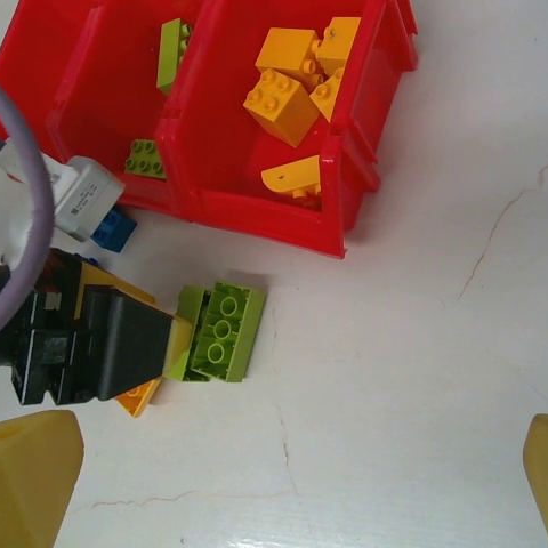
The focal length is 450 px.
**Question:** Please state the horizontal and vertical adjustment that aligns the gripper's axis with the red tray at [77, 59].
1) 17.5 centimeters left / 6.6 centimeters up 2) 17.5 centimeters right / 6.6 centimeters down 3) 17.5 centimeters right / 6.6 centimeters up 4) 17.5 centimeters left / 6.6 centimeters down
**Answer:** 1

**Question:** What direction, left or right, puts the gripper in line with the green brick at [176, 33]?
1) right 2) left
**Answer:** 2

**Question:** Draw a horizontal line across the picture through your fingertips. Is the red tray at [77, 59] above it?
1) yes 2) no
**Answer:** 1

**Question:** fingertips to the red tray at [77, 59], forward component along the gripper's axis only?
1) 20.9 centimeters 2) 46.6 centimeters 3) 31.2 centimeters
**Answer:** 3

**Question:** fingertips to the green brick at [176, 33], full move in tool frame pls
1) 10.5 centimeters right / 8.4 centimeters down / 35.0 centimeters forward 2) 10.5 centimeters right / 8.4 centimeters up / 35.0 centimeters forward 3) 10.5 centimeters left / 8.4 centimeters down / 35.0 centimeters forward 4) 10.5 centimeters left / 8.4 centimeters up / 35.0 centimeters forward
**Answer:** 4

